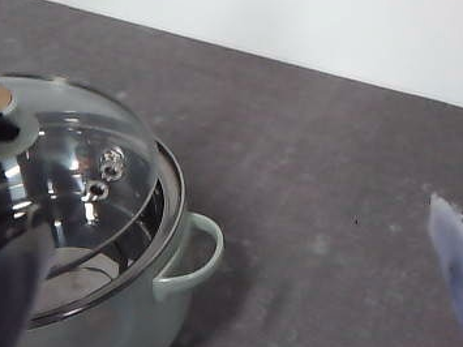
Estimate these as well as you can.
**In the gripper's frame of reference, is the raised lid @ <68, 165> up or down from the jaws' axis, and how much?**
down: 16.5cm

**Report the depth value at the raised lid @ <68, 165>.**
around 52.7cm

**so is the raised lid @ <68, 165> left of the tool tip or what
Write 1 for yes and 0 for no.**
1

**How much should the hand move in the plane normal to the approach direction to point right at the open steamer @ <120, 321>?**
left: 8.4cm, then down: 20.3cm

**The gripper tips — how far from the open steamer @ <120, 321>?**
around 29.9cm

